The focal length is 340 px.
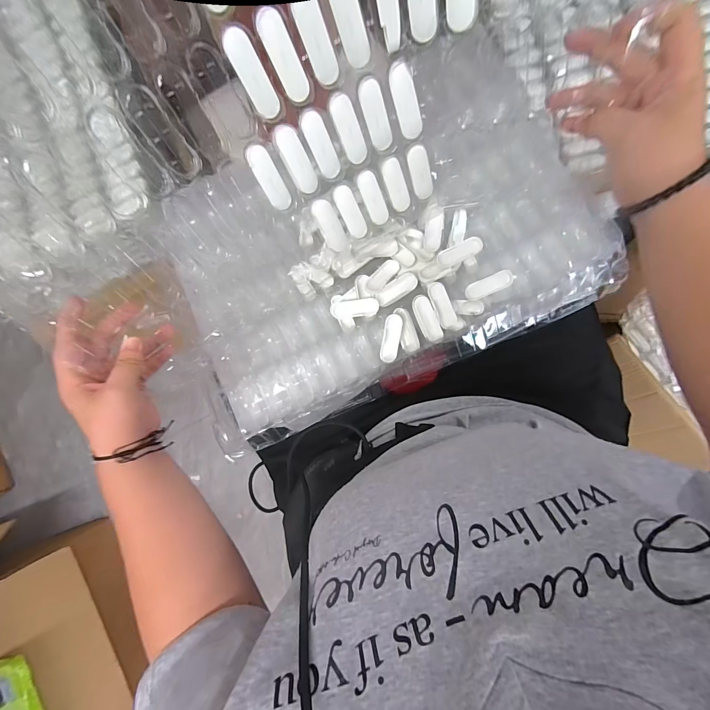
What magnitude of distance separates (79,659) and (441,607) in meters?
1.535

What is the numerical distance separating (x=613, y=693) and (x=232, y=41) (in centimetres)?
46.2

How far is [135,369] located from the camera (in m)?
0.325

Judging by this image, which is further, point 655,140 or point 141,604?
point 141,604

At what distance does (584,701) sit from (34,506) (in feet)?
6.271

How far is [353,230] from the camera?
1.358 feet

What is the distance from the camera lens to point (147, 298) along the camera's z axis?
34.5cm

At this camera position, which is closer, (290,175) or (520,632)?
(520,632)

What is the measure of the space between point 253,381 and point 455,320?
0.299 metres

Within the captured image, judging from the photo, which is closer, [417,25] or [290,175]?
[417,25]

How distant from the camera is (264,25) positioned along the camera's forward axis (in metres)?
0.277

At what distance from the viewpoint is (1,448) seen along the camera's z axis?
1.358 meters

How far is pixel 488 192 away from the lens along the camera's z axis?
0.509 metres

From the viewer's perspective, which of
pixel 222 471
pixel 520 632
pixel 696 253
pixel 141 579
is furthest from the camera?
pixel 222 471

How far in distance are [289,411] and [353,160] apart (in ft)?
1.056

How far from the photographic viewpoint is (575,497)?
0.214m

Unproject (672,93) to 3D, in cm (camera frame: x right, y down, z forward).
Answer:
(23.3, -19.2, 24.9)

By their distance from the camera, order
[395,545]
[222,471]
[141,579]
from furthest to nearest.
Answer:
[222,471] → [141,579] → [395,545]

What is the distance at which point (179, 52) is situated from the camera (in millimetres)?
283

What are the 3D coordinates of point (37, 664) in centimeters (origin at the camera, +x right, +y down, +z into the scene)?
(-91.9, 89.4, 98.2)

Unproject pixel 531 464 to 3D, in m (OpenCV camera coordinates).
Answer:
(0.127, 0.079, 0.245)

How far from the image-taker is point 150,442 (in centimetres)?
34.3

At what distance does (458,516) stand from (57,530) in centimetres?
190.6
